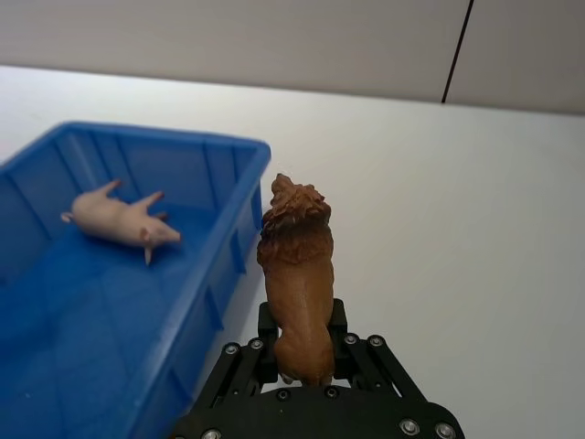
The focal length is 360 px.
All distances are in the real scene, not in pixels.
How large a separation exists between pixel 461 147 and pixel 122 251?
35.1 centimetres

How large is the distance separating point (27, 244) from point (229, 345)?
21.0cm

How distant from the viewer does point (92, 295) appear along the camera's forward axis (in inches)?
9.86

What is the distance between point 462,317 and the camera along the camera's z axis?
0.24 m

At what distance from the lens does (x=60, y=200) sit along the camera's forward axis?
0.29 m

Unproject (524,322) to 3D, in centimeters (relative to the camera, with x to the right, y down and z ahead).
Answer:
(15.5, 6.8, 23.8)

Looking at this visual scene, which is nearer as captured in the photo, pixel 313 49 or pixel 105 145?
pixel 105 145

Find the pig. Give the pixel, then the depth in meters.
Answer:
(114,218), 0.269 meters

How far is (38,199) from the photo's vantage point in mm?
268

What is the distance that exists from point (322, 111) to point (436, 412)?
404mm

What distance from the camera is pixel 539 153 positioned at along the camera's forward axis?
0.38 metres

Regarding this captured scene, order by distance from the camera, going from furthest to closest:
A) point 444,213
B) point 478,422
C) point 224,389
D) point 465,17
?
point 465,17
point 444,213
point 478,422
point 224,389

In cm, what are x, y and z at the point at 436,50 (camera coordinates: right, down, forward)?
(17.7, -20.5, 43.3)

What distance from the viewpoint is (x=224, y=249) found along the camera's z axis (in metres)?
0.20

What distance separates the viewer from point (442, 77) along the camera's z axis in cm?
45.2

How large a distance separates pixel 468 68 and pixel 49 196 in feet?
1.53

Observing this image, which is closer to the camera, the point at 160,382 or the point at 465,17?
the point at 160,382

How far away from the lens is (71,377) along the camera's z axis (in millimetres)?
210

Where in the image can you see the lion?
(294,247)

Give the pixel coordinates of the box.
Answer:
(233, 247)
